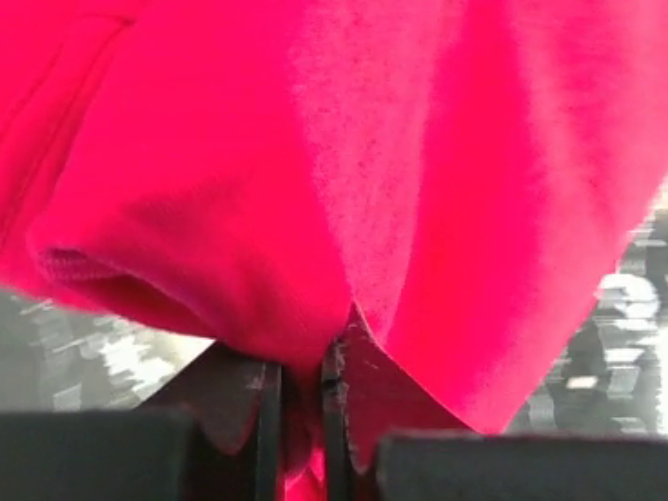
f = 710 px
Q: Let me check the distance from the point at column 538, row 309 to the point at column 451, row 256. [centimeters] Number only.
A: 3.4
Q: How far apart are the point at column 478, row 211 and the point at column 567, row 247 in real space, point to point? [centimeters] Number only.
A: 3.5
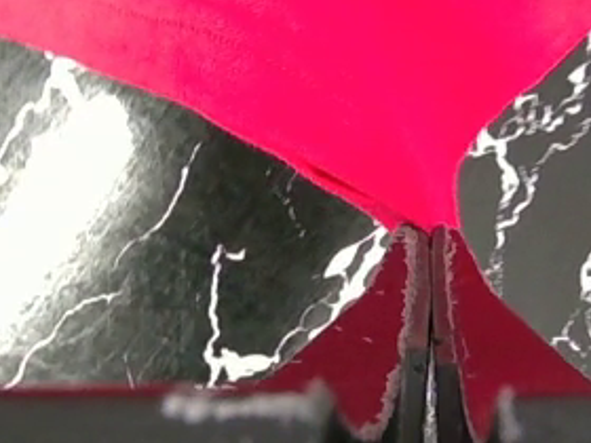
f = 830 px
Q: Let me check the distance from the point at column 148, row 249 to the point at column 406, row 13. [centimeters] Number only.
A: 12.6
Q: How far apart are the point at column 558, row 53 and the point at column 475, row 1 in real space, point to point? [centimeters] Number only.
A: 4.4
